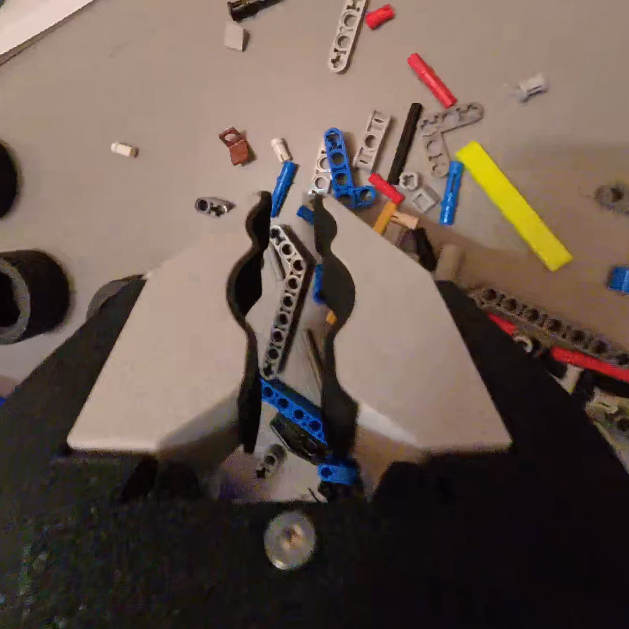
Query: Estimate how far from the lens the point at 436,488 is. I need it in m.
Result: 0.067 m
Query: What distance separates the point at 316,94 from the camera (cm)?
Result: 16.2 cm
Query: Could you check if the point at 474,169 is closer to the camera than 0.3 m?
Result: yes
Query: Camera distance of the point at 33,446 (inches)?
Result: 2.6 in
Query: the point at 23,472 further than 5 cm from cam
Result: yes
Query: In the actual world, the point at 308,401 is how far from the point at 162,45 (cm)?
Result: 16.8 cm
